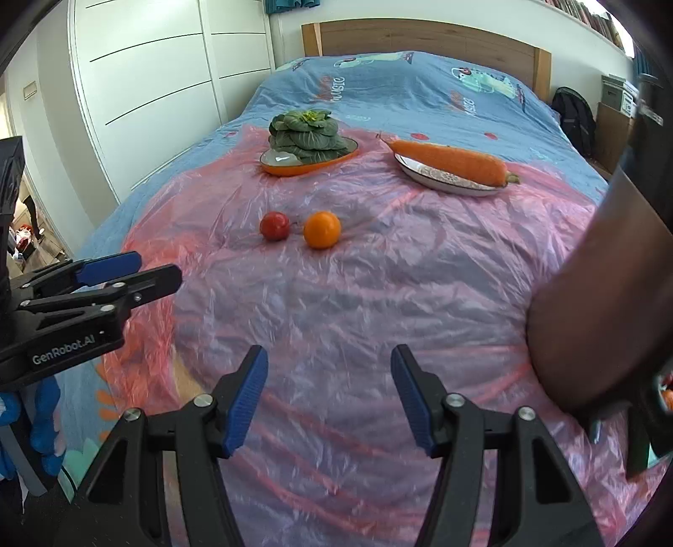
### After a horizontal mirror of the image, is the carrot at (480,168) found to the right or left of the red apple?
left

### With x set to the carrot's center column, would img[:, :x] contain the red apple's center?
yes

